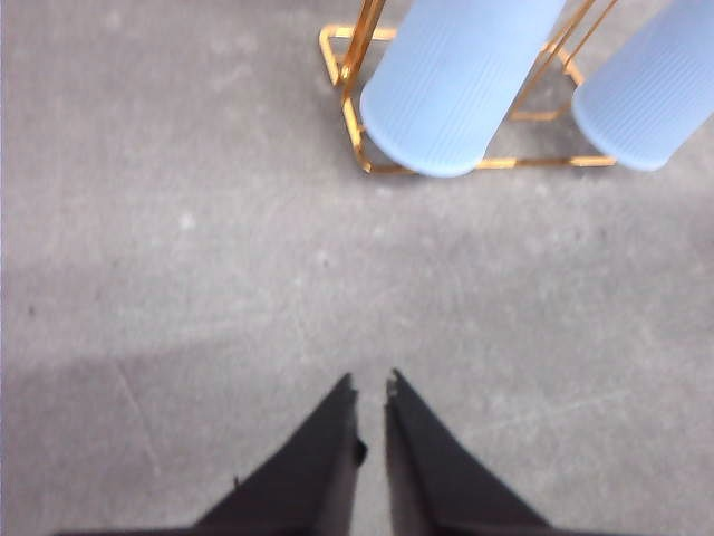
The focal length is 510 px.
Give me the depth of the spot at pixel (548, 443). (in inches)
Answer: 11.3 in.
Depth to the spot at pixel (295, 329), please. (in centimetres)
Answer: 27.4 cm.
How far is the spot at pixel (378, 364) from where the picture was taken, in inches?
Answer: 11.0 in.
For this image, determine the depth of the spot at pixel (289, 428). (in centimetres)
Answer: 25.0 cm.
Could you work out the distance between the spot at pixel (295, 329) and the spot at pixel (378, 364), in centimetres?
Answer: 5.0 cm.
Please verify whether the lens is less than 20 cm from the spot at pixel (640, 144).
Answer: No.
